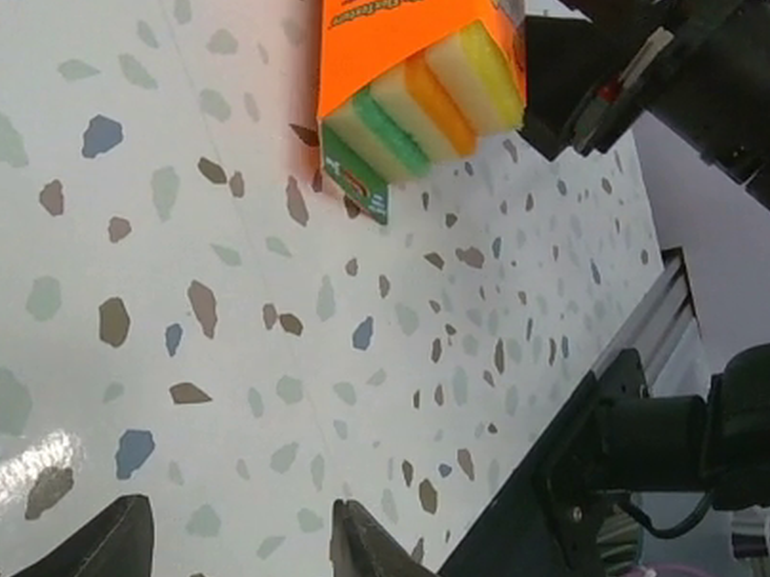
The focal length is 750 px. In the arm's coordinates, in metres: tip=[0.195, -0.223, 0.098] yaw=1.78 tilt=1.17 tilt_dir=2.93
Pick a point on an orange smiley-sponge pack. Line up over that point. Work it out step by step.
Orange smiley-sponge pack: at (424, 63)
Going straight down, the gripper lands at: (26, 507)
Gap right in the picture ≈ 0.119 m
Gap up in the picture ≈ 0.166 m
Picture right, in the arm's axes = (cos(yaw), sin(yaw)) = (cos(1.78), sin(1.78)) = (-0.208, 0.978)
Picture up, in the arm's axes = (-sin(yaw), cos(yaw)) = (-0.978, -0.208)
Move = gap right × picture right + gap up × picture up = 0.119 × (-0.208, 0.978) + 0.166 × (-0.978, -0.208) = (-0.187, 0.082) m
New position = tip + move = (0.195, -0.223) + (-0.187, 0.082) = (0.008, -0.141) m
Length of the move = √((-0.187)² + 0.082²) = 0.204 m
Lined up to begin with (within 0.02 m)? 0.204 ≥ 0.02, so no
